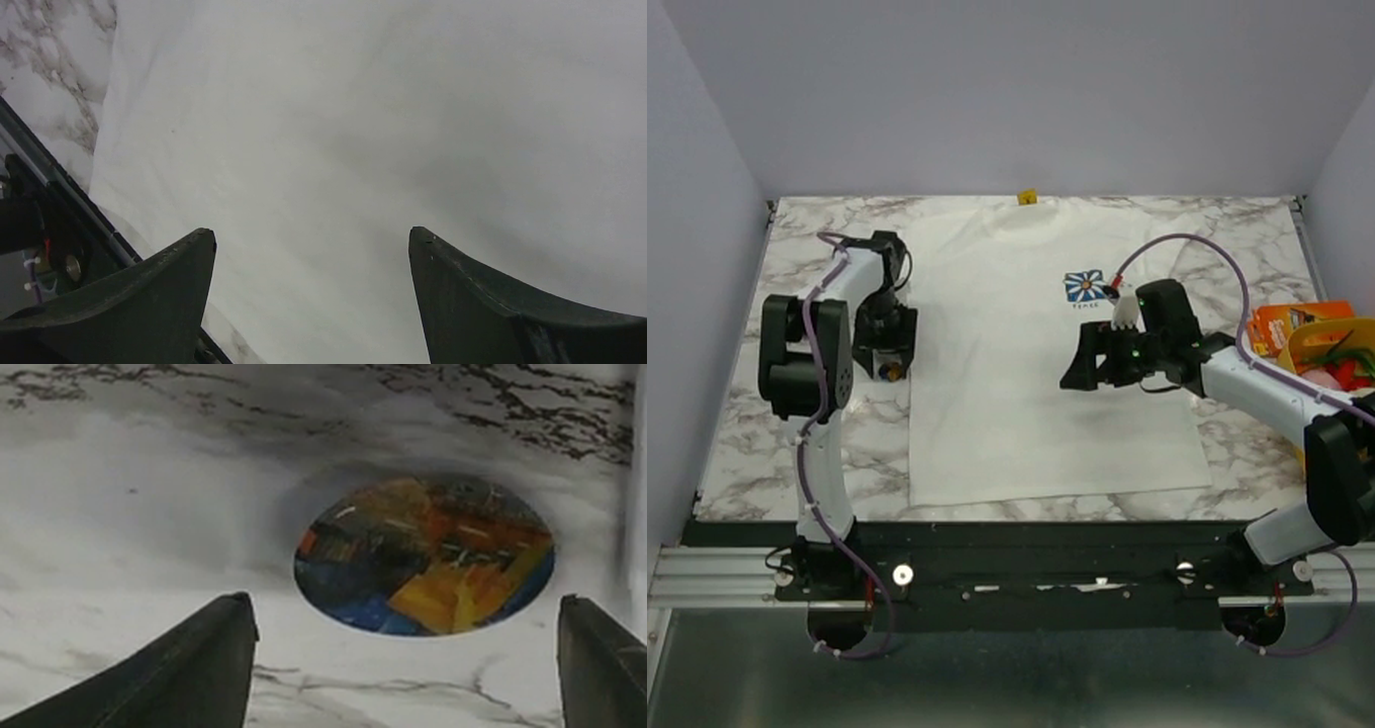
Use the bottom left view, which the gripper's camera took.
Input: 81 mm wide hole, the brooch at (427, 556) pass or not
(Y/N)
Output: Y
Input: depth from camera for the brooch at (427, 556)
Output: 0.140 m
